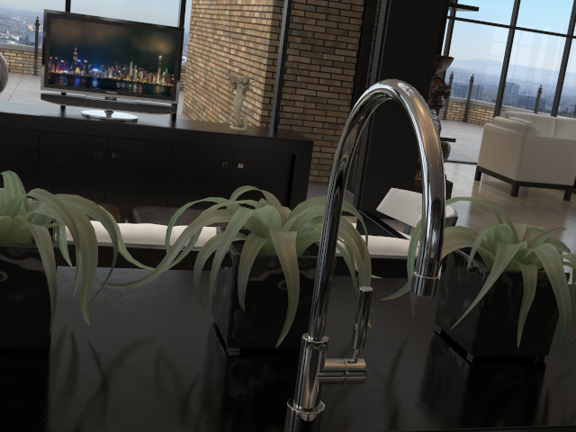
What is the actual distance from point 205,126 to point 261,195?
2.24 ft

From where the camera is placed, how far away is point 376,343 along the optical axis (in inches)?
48.5

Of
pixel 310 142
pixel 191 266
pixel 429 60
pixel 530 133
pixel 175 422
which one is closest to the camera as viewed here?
pixel 175 422

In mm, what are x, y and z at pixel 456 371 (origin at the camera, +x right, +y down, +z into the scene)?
(250, 230, 1158)

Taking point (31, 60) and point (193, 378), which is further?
point (31, 60)

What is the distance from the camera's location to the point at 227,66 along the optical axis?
6.63 meters

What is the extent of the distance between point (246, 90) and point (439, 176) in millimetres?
5657

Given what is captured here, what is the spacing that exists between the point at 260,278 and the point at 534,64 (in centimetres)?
1149

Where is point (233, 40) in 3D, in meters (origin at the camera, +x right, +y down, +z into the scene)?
(-0.44, -1.44, 6.60)

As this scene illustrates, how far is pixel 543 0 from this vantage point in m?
11.5

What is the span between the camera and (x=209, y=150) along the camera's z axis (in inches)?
238

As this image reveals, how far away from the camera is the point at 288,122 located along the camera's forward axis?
688 cm

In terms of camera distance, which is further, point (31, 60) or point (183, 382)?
point (31, 60)

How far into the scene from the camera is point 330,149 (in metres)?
7.04

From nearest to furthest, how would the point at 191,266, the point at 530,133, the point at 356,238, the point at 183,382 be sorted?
the point at 183,382 → the point at 356,238 → the point at 191,266 → the point at 530,133

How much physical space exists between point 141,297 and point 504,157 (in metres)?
8.79

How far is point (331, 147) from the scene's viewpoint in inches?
277

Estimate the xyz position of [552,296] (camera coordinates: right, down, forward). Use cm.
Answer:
(41, 13, 121)

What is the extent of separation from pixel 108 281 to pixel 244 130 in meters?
4.92

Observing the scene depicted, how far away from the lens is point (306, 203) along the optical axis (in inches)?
47.4

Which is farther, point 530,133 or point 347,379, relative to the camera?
point 530,133

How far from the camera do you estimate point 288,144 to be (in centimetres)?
610

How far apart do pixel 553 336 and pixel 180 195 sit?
193 inches
